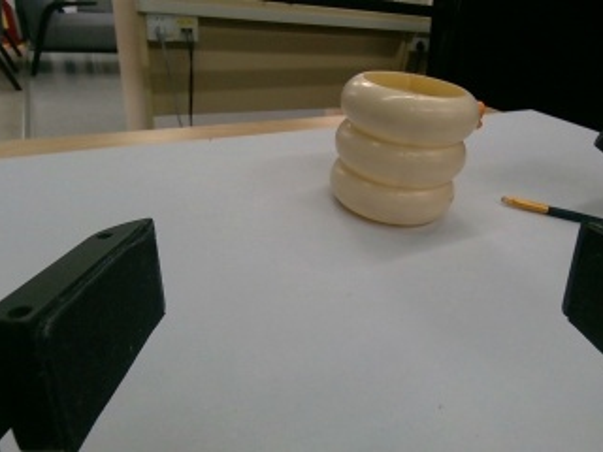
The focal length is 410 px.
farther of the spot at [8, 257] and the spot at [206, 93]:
The spot at [206, 93]
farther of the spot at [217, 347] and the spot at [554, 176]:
The spot at [554, 176]
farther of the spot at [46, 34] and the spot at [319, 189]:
The spot at [46, 34]
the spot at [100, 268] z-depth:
7.1cm
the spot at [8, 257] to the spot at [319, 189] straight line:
22.0cm
